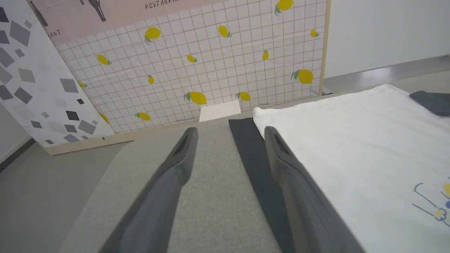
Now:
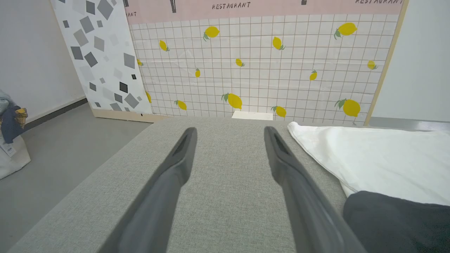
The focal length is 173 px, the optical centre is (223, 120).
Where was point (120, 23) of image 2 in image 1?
[44, 47]
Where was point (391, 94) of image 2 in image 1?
[336, 54]
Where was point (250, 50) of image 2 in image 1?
[198, 43]
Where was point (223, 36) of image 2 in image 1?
[166, 35]
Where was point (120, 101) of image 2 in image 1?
[74, 131]
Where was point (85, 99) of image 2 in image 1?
[32, 140]
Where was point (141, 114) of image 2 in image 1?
[103, 138]
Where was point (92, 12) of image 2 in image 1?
[6, 42]
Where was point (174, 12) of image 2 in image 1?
[104, 20]
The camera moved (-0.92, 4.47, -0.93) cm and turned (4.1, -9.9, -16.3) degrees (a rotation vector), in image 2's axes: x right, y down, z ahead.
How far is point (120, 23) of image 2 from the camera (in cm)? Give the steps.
In image 1: (44, 47)
Lens distortion: too large to triangulate
Estimated depth: about 94.8 cm
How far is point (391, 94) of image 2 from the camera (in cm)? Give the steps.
In image 1: (336, 54)
Lens distortion: too large to triangulate
Estimated depth: about 94.5 cm
